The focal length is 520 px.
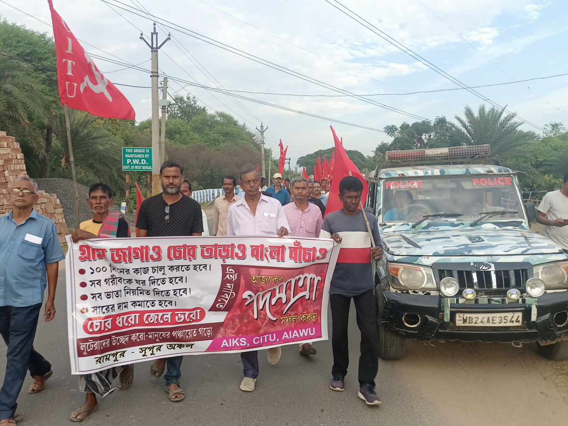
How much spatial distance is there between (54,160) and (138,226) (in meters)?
24.8

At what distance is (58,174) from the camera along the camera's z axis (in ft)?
87.6

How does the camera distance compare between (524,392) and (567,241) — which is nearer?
(524,392)

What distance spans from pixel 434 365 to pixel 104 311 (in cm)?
304

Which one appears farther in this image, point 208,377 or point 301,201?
point 301,201

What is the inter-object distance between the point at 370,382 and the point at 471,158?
180 inches

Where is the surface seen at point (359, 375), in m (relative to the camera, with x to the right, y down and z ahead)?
(0.60, 1.28, 4.09)

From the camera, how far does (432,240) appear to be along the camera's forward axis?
503cm

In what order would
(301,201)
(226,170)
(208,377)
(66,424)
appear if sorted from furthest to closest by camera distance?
(226,170) → (301,201) → (208,377) → (66,424)

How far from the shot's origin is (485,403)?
4.05 meters

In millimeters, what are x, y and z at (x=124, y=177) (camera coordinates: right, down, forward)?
(-8288, -1861, 26801)

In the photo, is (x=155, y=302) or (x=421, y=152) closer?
(x=155, y=302)

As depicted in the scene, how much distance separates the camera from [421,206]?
6003 mm

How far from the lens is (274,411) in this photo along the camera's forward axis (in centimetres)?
388

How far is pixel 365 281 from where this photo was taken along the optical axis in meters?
4.08

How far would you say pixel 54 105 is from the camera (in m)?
22.7

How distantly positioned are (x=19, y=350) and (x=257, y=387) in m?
1.87

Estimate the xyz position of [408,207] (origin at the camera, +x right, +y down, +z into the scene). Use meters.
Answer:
(1.44, -0.06, 6.02)

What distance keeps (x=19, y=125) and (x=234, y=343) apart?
1824 centimetres

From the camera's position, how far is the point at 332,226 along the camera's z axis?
426cm

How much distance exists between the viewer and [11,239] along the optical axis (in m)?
3.71

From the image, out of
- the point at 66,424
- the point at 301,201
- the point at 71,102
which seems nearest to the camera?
the point at 66,424

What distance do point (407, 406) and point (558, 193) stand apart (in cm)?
364
